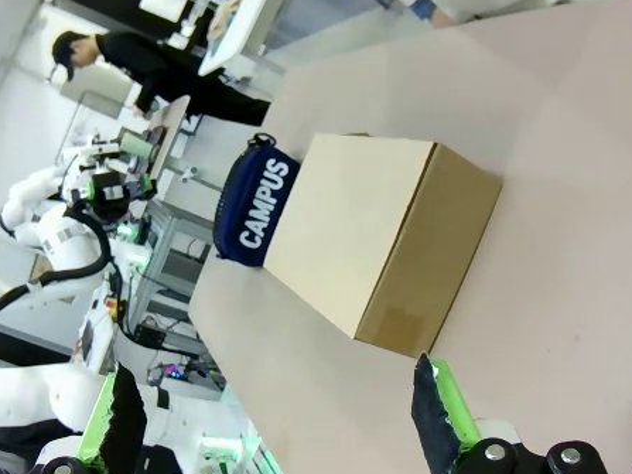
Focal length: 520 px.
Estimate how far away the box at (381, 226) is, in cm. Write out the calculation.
Real size ≈ 18.0 cm
Edge pixels: (340, 328), (416, 141)
Apparent size = √((416 − 340)² + (328 − 141)²) = 202 px
Distance = focal length × real size ÷ apparent size = 520 × 18.0 ÷ 202 = 46.3 cm
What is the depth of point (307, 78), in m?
0.999
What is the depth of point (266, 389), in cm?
70.1
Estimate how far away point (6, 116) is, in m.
5.266
